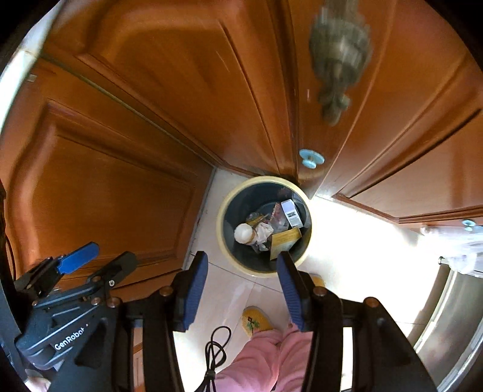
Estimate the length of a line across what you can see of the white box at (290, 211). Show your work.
True span ~ 8.5 cm
Endpoints: (286, 200), (297, 227)
Span in the image = sqrt((297 - 286)**2 + (227 - 200)**2) = 29 px
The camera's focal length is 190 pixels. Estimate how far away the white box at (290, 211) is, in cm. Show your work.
Depth = focal length * true span / span in the image = 190 * 8.5 / 29 = 55.7 cm
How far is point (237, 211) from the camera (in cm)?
51.7
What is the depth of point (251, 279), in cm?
62.5
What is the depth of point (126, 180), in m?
0.333
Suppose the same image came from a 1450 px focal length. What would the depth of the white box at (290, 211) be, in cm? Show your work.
Depth = focal length * true span / span in the image = 1450 * 8.5 / 29 = 425.0 cm
